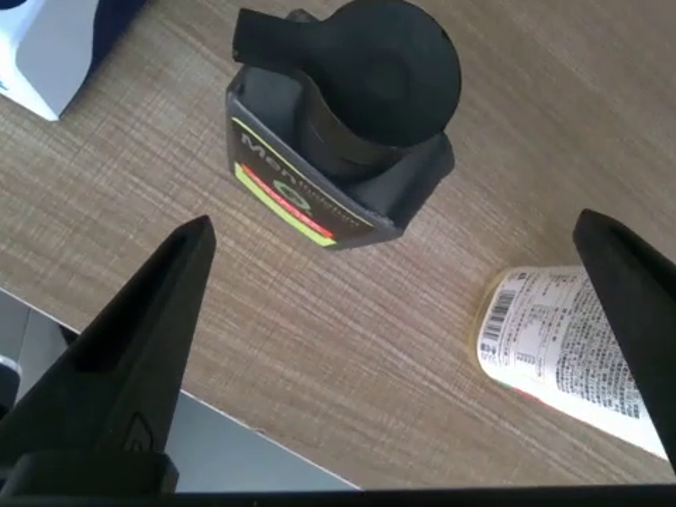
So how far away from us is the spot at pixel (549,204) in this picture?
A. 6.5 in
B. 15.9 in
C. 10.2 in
C
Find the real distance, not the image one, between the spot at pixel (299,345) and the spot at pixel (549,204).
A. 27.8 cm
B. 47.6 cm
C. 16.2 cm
C
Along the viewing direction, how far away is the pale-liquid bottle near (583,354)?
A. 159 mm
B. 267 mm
A
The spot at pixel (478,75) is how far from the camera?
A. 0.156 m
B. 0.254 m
B
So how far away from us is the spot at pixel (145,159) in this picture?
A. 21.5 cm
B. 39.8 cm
A
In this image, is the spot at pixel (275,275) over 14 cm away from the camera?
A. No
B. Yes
B
